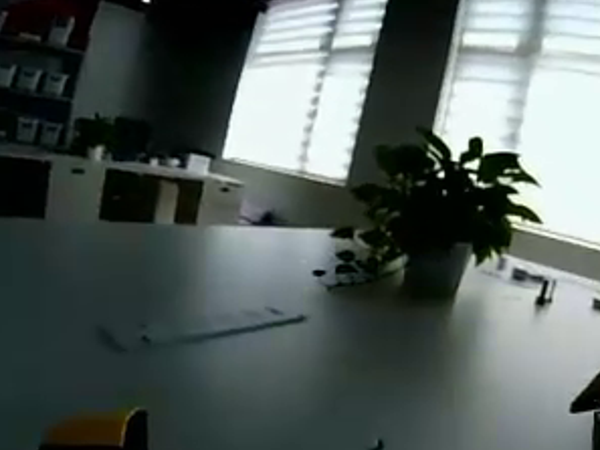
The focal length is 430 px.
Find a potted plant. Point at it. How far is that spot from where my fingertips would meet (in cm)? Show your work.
Where the fingertips would meet: at (374, 431), depth ≈ 11.6 cm
Potted plant: at (441, 210), depth ≈ 89.4 cm
Forward = object depth − fingertip depth = 89.4 − 11.6 = 77.8 cm
Right of the fingertips ≈ 16.2 cm
Down from the fingertips ≈ -10.1 cm
Total distance = √(forward² + right² + down²) = √(77.8² + 16.2² + (-10.1)²) = 80.1 cm
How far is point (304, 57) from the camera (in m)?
3.656
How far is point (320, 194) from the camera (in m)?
3.431
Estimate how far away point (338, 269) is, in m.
0.775
